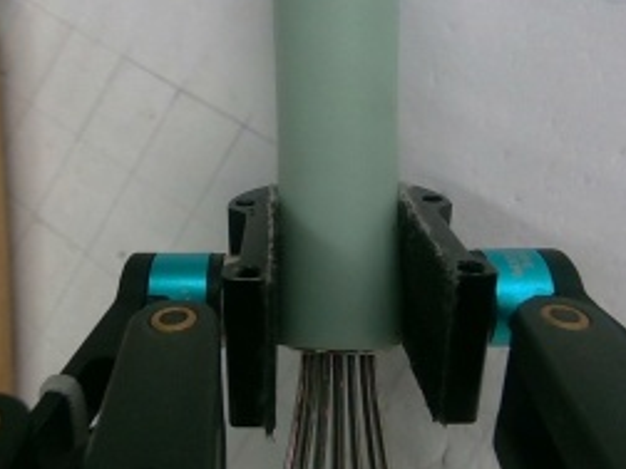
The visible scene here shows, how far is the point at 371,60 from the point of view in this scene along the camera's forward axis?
9.0 centimetres

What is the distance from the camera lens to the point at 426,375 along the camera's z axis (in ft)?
0.270

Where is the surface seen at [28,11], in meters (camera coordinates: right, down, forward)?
(-0.078, -0.061, 0.140)

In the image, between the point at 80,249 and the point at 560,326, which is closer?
the point at 560,326

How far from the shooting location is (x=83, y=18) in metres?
0.135

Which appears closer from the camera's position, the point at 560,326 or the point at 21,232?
the point at 560,326

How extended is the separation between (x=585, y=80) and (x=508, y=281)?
0.051 metres

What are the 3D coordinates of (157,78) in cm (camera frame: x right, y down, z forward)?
(-3.8, -3.9, 12.9)

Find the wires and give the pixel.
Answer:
(336,435)

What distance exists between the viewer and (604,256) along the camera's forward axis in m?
0.103

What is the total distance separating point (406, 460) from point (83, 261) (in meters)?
0.087

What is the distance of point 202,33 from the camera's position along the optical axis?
126 millimetres

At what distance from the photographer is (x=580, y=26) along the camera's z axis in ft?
0.348

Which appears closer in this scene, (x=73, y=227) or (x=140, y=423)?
(x=140, y=423)

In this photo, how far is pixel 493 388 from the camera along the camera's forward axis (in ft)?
0.307

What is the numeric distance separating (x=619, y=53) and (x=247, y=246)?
3.18 inches

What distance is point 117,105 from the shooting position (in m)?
0.131
